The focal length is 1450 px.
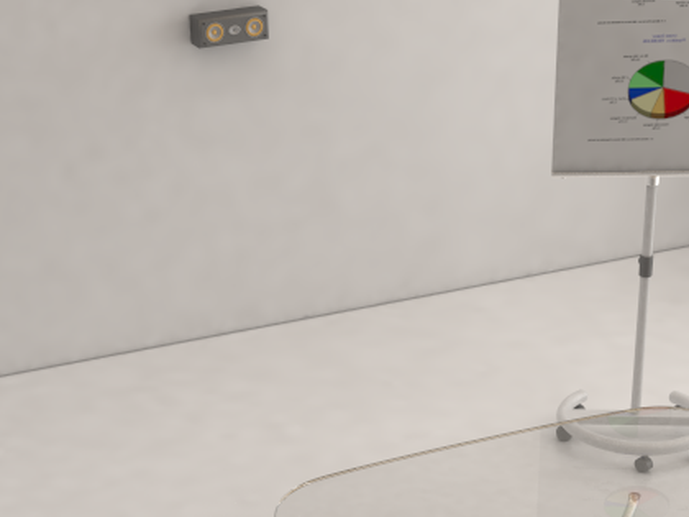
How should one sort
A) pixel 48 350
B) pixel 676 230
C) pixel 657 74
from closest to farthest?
pixel 657 74 < pixel 48 350 < pixel 676 230

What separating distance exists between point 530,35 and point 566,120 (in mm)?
1609

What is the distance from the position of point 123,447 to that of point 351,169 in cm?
169

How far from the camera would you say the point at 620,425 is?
13.4 ft

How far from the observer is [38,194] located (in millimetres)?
5863

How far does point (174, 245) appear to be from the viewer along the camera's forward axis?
6188 millimetres

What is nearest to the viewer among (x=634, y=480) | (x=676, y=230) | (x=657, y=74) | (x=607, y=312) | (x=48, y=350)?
(x=634, y=480)

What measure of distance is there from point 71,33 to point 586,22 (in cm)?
202

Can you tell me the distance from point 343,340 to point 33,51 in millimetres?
1819

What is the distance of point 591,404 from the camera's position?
5.76 meters

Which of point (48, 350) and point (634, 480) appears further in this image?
point (48, 350)

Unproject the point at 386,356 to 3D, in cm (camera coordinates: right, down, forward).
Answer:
(17, 42, 618)

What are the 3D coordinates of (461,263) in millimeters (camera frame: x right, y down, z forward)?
(530, 25, 6807)

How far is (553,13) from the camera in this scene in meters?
6.56

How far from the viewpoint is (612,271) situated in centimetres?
702

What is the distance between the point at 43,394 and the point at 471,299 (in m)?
2.03

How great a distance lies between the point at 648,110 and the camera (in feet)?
16.4

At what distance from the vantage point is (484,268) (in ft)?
22.5

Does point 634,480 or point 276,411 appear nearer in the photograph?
point 634,480

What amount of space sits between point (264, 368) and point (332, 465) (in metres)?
0.87

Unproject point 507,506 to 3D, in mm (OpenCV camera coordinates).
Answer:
(404, 619, 3685)

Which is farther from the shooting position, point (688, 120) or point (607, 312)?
point (607, 312)

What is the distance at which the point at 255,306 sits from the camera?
21.1 ft
